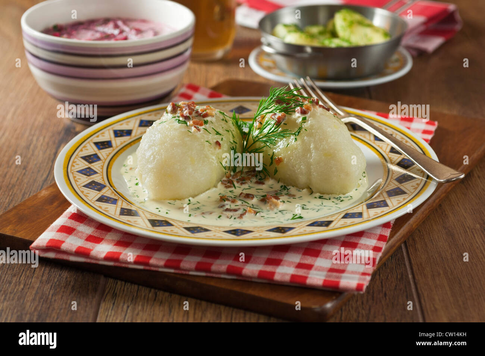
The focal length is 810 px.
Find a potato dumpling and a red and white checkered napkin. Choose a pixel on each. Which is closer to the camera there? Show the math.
Potato dumpling: pixel (315, 152), depth ≈ 57.6 cm
Red and white checkered napkin: pixel (222, 259), depth ≈ 50.6 cm
Depths: 50.6 < 57.6
Answer: red and white checkered napkin
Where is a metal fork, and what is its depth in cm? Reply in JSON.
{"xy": [381, 133], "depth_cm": 63.0}
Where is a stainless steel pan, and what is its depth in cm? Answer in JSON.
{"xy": [330, 56], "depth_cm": 78.7}
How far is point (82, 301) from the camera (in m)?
0.49
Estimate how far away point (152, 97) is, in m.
0.73
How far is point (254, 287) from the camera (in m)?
0.49
